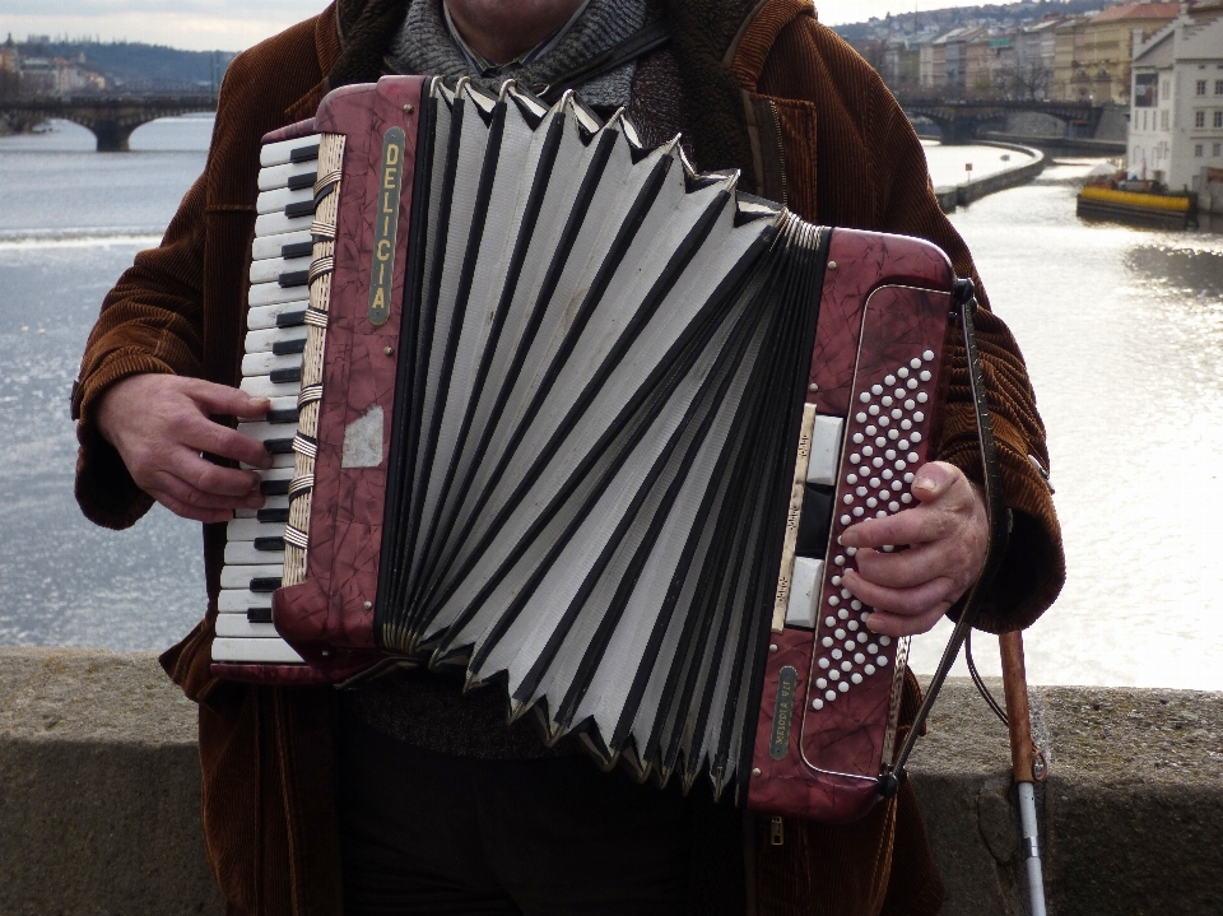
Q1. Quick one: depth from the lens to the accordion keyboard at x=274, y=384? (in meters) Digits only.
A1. 1.44

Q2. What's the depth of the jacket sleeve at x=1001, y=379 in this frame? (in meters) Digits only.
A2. 1.50

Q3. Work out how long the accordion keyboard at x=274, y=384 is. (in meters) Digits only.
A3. 0.38

